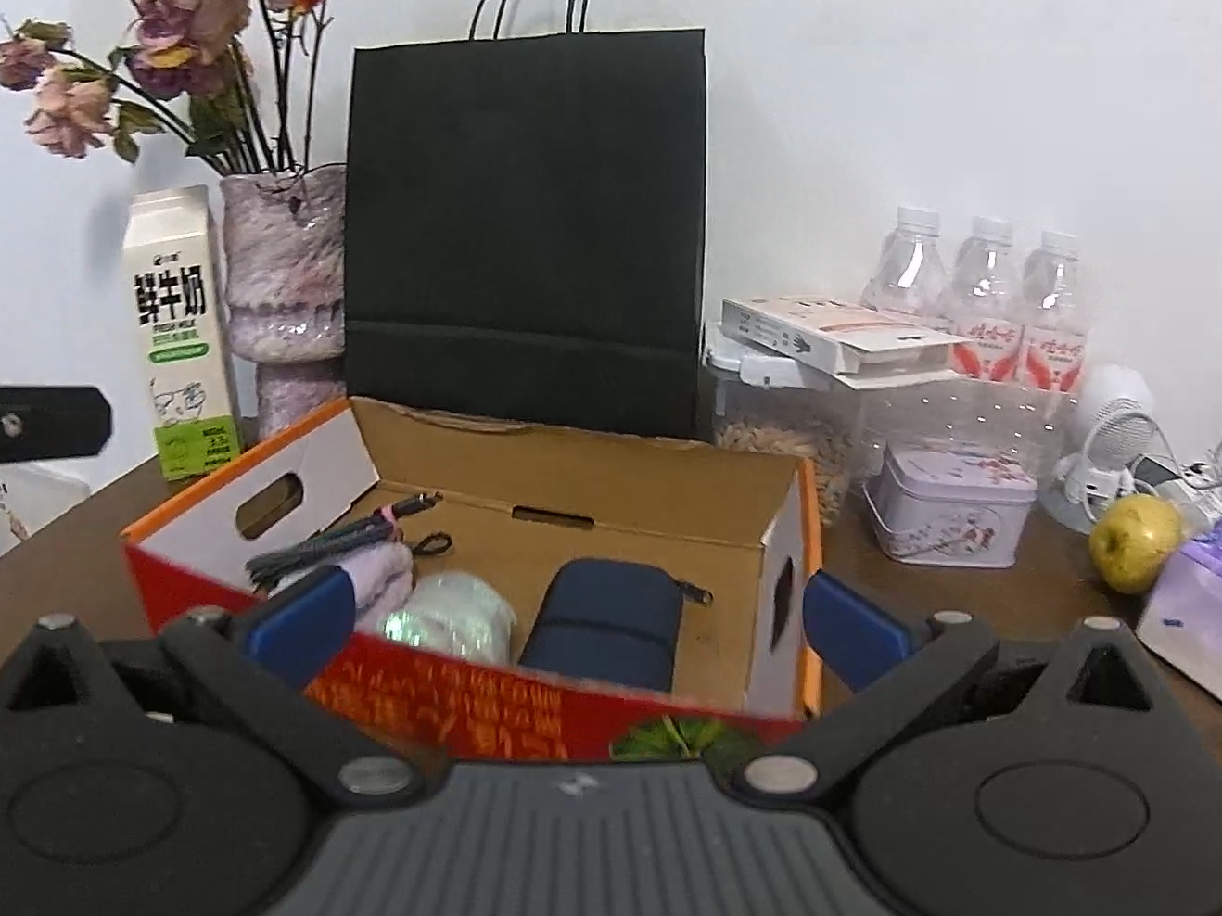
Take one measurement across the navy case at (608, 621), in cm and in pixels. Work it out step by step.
Physical size ≈ 7.0 cm
Edge pixels: (540, 608), (679, 635)
Apparent size = √((679 − 540)² + (635 − 608)²) = 142 px
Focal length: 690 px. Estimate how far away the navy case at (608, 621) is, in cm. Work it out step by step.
Distance = focal length × physical size ÷ apparent size = 690 × 7.0 ÷ 142 = 34.0 cm
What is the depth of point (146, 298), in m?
0.450
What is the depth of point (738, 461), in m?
0.419
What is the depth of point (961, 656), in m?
0.074
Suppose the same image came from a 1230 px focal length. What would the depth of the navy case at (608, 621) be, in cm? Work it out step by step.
Distance = focal length × physical size ÷ apparent size = 1230 × 7.0 ÷ 142 = 60.6 cm
